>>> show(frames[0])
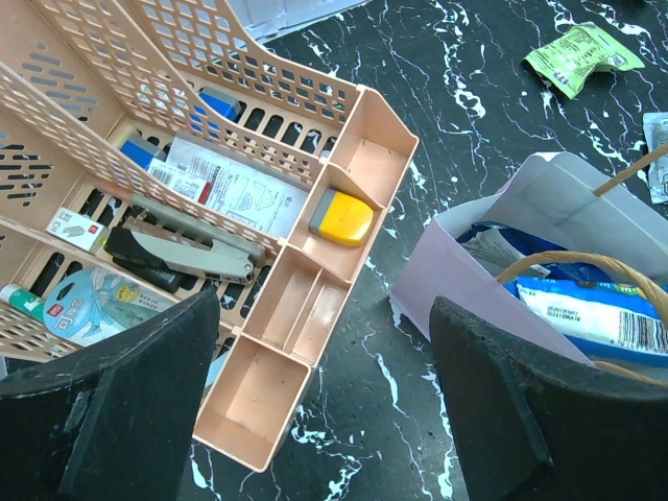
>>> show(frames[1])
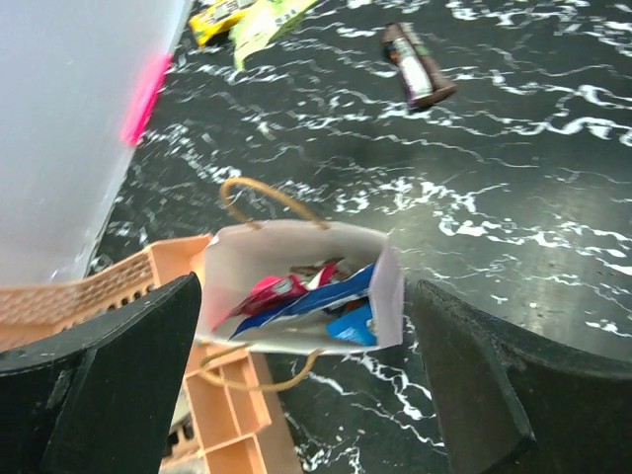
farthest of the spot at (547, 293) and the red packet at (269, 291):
The spot at (547, 293).
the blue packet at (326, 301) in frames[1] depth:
12 inches.
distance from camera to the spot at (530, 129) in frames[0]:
18 inches.
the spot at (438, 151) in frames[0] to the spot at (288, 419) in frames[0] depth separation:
6 inches.
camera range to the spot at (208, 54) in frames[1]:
24 inches.
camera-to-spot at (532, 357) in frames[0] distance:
3 inches.
